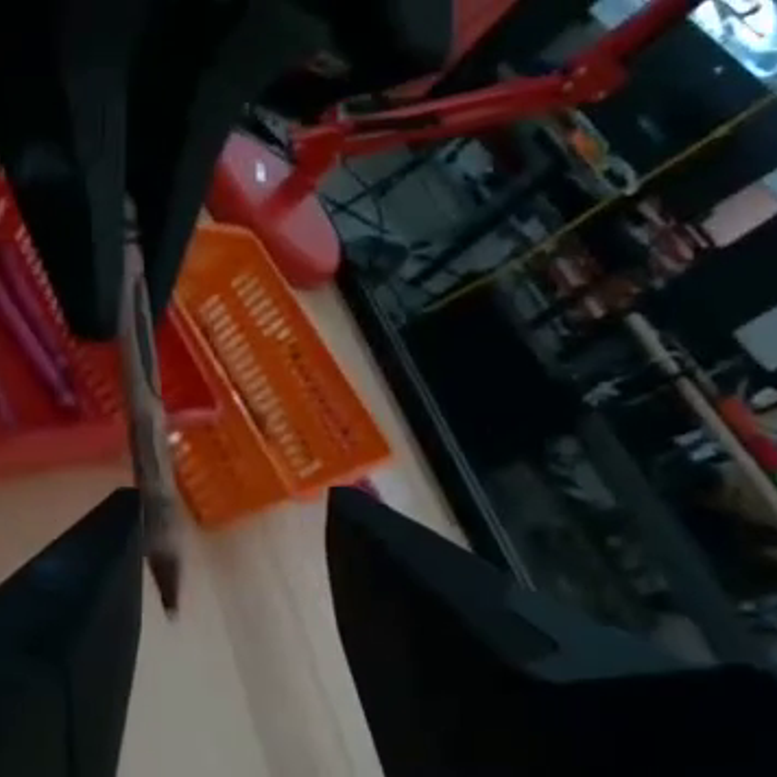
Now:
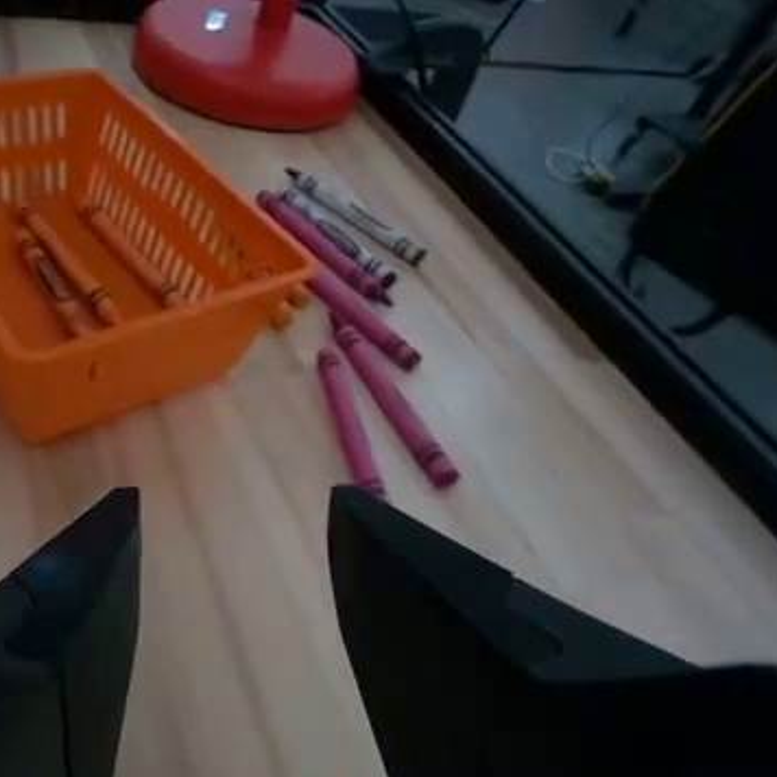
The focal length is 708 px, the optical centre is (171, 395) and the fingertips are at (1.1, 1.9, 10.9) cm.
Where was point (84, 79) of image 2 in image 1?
[245, 241]
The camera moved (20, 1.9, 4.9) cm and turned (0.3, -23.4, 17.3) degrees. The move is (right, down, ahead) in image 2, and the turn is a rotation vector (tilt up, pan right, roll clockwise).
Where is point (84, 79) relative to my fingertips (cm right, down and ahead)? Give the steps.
Same point in image 1: (245, 241)
Lens distortion: small
With the camera's turn undone = (245, 241) rotated by (-0.3, 23.4, -17.3) degrees = (505, 162)
Disparity in x = 505 - 84 = 421 px
Pixels from centre = 505 - 171 = 334 px
Depth = (focal length * move right - pixels from centre * move ahead) / disparity = (708 * 20 - 334 * 4.9) / 421 = (14160 - 1636.6) / 421 = 12523.4 / 421 = 29.7 cm
Right of the camera = (x - centre x) * depth / focal length = (84 - 171) * 29.7 / 708 = -3.6 cm
Down from the camera = (y - centre y) * depth / focal length = (79 - 395) * 29.7 / 708 = -13.3 cm
From the fingertips = (right, down, depth) - fingertips = (-3.6, -13.3, 29.7) - (1.1, 1.9, 10.9) = (-4.7, -15.2, 18.8) cm
Between the fingers? no
